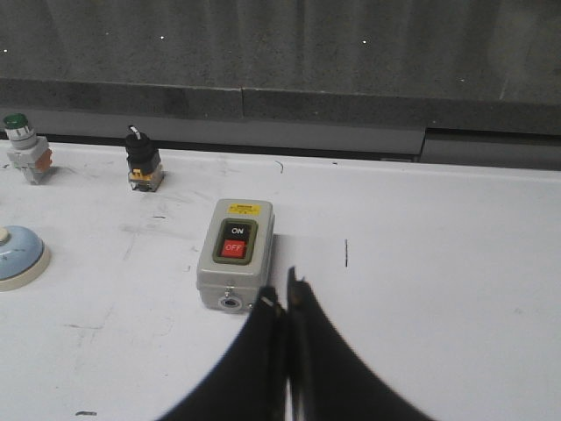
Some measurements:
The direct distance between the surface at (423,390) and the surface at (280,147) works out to 34.3 cm.
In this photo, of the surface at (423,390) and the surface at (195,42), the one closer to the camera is the surface at (423,390).
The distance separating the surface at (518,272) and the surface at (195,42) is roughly 50.0 cm.
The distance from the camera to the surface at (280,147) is 57.5 cm.
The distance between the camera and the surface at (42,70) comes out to 54.9 cm.
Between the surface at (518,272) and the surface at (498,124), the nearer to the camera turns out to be the surface at (518,272).
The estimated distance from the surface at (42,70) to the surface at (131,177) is 19.2 cm.
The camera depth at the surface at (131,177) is 50.2 cm.
